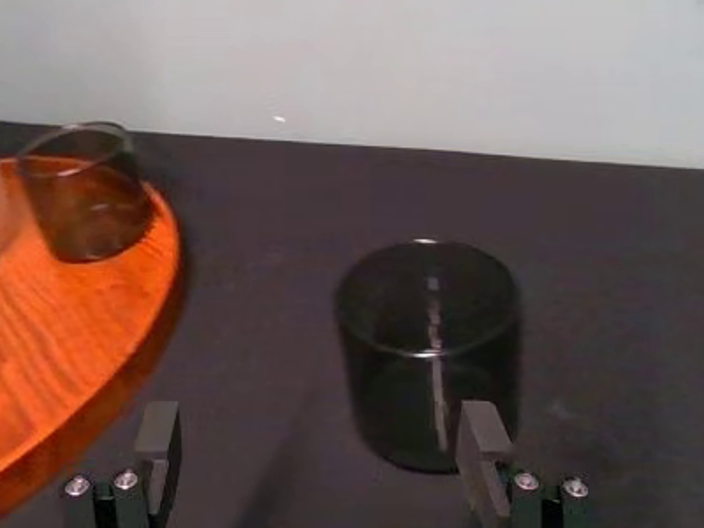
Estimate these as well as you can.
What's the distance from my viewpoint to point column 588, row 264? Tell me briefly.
In camera coordinates, point column 588, row 264 has a depth of 34.3 cm.
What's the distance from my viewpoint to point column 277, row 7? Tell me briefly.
In camera coordinates, point column 277, row 7 has a depth of 45.1 cm.
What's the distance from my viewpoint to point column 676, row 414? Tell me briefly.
In camera coordinates, point column 676, row 414 has a depth of 26.5 cm.
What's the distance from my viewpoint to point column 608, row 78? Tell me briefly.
In camera coordinates, point column 608, row 78 has a depth of 40.2 cm.
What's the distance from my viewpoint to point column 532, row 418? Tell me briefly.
In camera coordinates, point column 532, row 418 has a depth of 27.1 cm.
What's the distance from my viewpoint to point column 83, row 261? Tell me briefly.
In camera coordinates, point column 83, row 261 has a depth of 38.5 cm.
